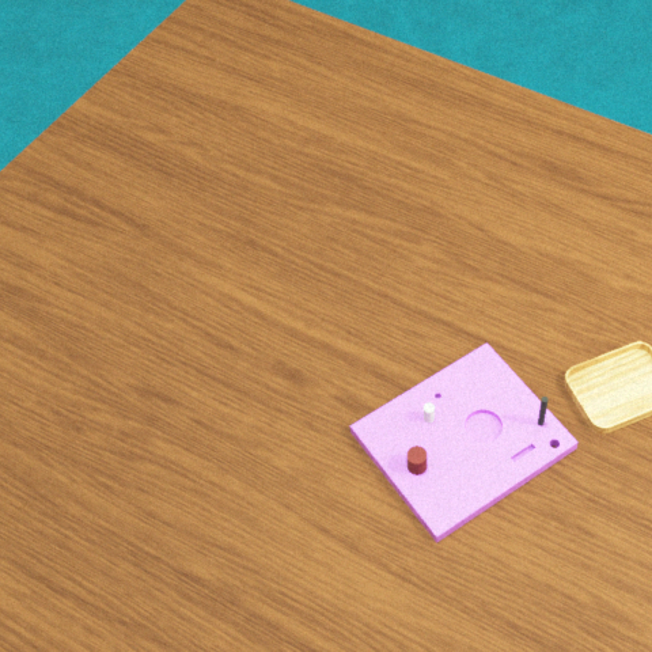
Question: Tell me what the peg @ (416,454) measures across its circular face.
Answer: approximately 0.016 metres

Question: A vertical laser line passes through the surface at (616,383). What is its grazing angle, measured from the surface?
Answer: approximately 90°

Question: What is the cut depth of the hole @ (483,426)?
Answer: approximately 0.005 metres

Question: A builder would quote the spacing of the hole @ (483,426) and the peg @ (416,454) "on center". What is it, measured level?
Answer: approximately 0.063 metres

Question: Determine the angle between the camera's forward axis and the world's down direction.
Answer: approximately 36°

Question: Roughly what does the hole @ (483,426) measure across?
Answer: approximately 0.030 metres

